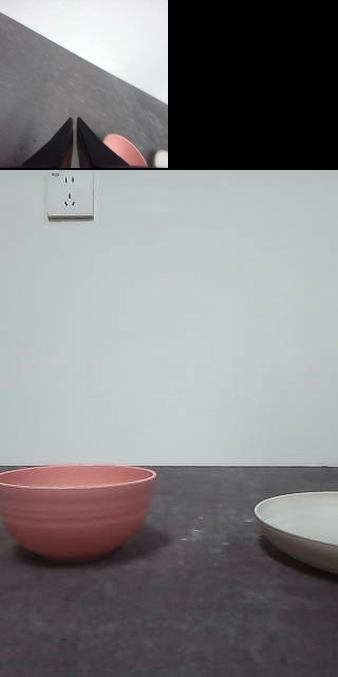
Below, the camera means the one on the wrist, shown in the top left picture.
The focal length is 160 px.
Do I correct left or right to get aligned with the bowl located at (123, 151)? right
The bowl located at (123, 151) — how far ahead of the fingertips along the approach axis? around 193 mm
